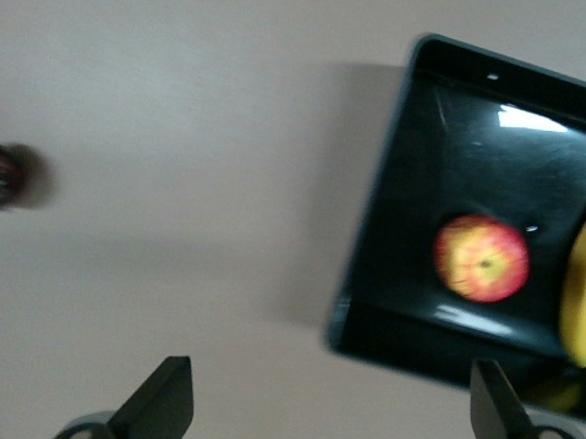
Is the width of the red-and-yellow apple above 170 millimetres? Yes or no?
Answer:
no
Camera distance of the red-and-yellow apple?
Answer:
376 millimetres
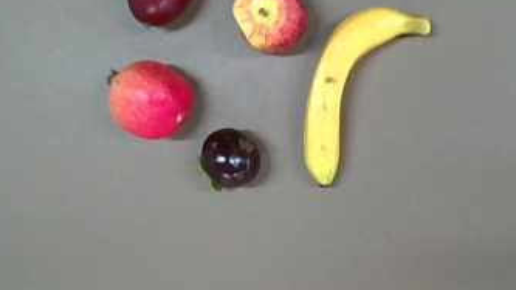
Is the width of the round red fruit above 30 millimetres? Yes or no?
Answer:
yes
Camera distance of the round red fruit?
Answer:
575 millimetres
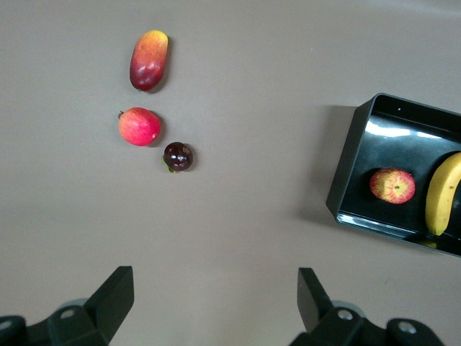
Is the width of the red fruit at 140,126 above 30 millimetres? Yes or no?
Answer:
yes
Camera distance of the red fruit at 140,126?
Answer:
543 millimetres
